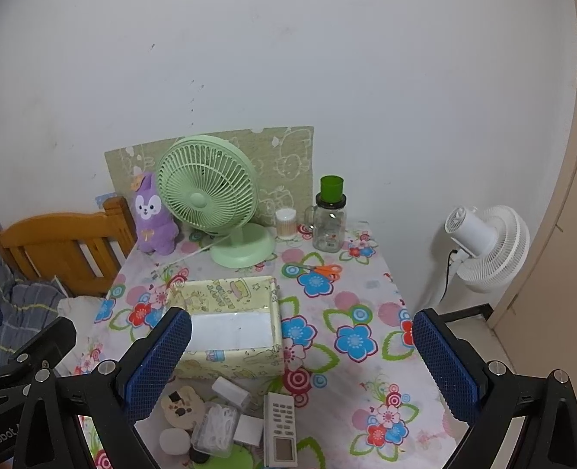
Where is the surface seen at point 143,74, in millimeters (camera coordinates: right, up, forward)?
(-370, 400, 506)

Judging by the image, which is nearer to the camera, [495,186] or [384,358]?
[384,358]

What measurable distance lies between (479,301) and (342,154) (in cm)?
119.7

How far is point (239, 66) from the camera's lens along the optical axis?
52.9 cm

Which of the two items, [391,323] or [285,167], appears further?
[285,167]

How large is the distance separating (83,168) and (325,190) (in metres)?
0.73

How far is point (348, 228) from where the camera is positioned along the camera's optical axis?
0.76m

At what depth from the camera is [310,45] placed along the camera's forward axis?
0.51 metres

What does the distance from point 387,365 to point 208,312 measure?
35.6 centimetres

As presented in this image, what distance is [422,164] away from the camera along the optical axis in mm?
694

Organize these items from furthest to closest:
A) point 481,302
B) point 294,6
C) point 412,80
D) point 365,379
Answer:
point 481,302
point 412,80
point 294,6
point 365,379

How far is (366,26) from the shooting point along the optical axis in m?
0.47

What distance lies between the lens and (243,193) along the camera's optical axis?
0.49 metres

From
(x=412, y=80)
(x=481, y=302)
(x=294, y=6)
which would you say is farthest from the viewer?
(x=481, y=302)

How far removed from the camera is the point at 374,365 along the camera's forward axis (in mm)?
412

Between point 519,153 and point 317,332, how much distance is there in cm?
93.0

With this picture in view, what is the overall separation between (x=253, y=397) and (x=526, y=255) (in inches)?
30.58

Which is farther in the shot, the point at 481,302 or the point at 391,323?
the point at 481,302

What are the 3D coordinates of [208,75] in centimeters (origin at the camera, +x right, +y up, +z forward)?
(-19.4, 37.8, 53.5)

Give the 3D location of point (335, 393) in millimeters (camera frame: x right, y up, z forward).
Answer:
(74, -262, 377)

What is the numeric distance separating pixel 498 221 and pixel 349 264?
0.51m

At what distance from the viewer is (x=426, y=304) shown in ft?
3.57

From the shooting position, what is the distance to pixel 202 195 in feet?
1.56
